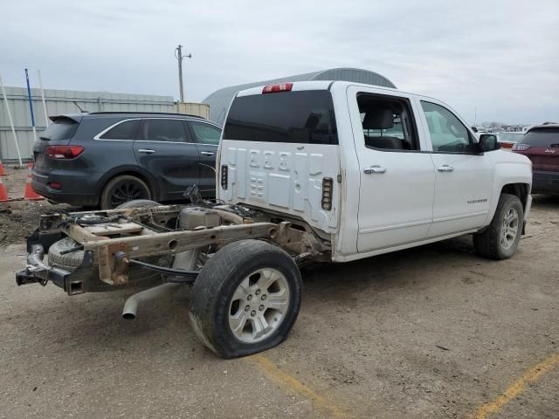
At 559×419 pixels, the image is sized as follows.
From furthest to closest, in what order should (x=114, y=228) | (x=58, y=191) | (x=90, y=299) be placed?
(x=58, y=191) → (x=90, y=299) → (x=114, y=228)

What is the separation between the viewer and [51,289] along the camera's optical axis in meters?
4.55

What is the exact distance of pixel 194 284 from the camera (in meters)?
3.14

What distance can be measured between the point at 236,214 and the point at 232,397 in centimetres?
184

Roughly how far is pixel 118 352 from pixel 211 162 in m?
4.89

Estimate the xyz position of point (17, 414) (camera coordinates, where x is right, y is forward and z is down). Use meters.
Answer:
(-1.47, 2.61, 1.15)

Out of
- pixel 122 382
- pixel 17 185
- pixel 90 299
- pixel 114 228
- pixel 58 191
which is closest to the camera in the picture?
pixel 122 382

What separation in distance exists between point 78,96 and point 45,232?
15.1 metres

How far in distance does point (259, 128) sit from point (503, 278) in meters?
3.12

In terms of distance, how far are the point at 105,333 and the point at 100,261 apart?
0.95m

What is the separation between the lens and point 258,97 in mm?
4637

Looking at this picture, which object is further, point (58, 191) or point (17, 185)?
point (17, 185)

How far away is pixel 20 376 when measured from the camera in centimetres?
300

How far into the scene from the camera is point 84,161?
6.61 m

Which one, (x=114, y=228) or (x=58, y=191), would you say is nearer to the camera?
(x=114, y=228)

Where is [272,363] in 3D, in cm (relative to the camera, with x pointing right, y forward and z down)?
(-4, 319, 105)

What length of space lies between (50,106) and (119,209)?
14.5m

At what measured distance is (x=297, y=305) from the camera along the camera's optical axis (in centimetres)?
348

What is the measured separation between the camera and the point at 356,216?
3854 mm

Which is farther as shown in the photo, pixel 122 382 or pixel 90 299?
pixel 90 299

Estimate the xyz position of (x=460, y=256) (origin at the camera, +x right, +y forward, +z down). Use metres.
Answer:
(2.32, 5.98, 0.60)

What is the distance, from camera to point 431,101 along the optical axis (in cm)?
481

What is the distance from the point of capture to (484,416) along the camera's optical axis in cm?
265
